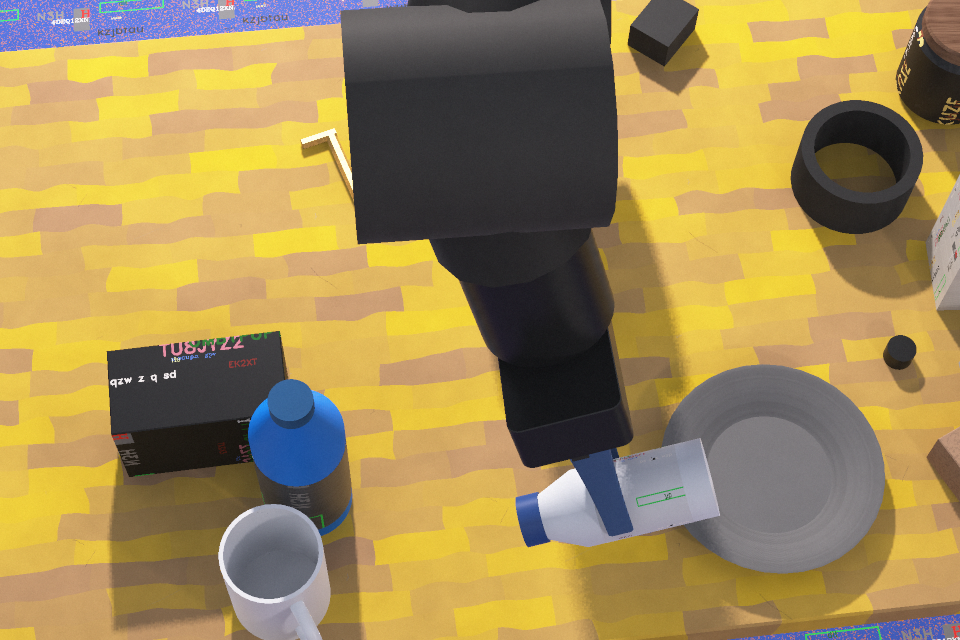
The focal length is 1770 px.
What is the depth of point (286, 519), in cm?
122.6
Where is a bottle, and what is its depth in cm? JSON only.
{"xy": [645, 490], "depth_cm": 100.0}
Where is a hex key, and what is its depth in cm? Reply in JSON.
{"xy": [336, 152], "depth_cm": 143.3}
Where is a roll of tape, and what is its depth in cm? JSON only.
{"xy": [870, 134], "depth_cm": 143.9}
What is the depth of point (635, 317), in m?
1.381
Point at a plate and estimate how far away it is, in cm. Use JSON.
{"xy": [782, 467], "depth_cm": 132.2}
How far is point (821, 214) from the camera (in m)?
1.410
